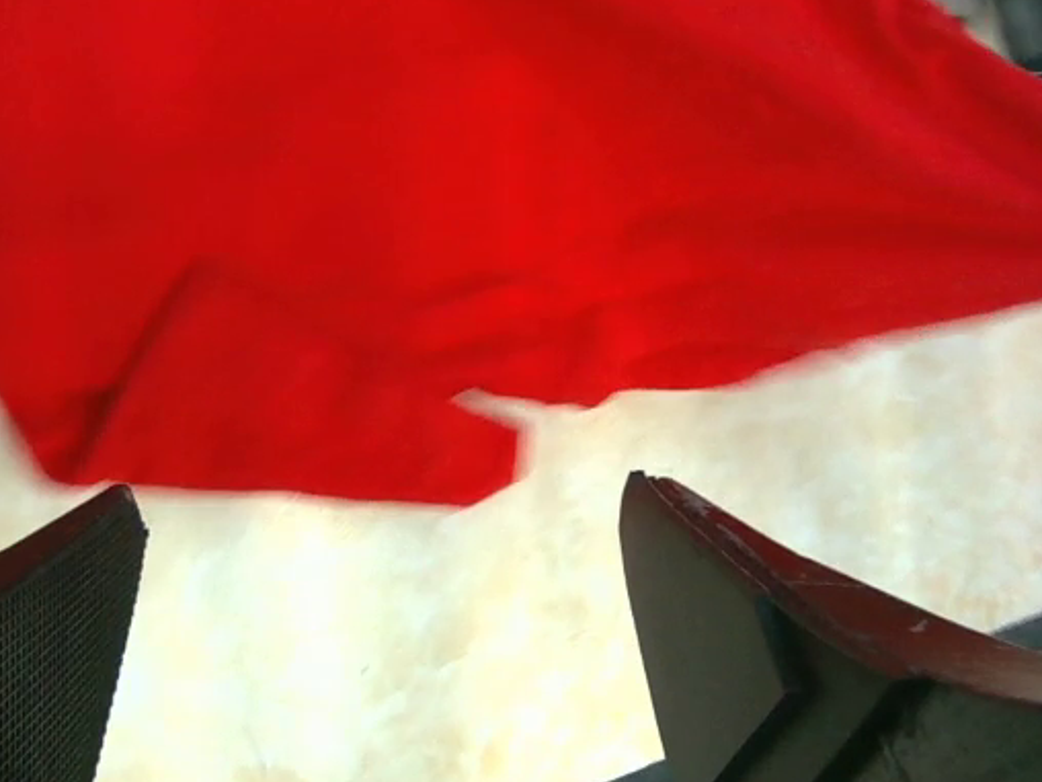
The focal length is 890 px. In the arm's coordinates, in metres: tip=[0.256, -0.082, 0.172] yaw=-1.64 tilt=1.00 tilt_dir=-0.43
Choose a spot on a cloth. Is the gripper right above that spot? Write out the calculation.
Cloth: at (253, 167)
Where the gripper would land: (154, 457)
Error right in the picture ≈ 0.031 m
Error up in the picture ≈ 0.098 m
Picture right, in the arm's axes = (cos(yaw), sin(yaw)) = (cos(-1.64), sin(-1.64)) = (-0.069, -0.998)
Picture up, in the arm's axes = (-sin(yaw), cos(yaw)) = (0.998, -0.069)
Move = error right * picture right + error up * picture up = 0.031 * (-0.069, -0.998) + 0.098 * (0.998, -0.069) = (0.096, -0.038) m
Target = tip + move = (0.256, -0.082) + (0.096, -0.038) = (0.352, -0.120) m
Distance to move = sqrt(0.096^2 + (-0.038)^2) = 0.103 m
Lined up (within 0.02 m)? 0.103 >= 0.02, so no
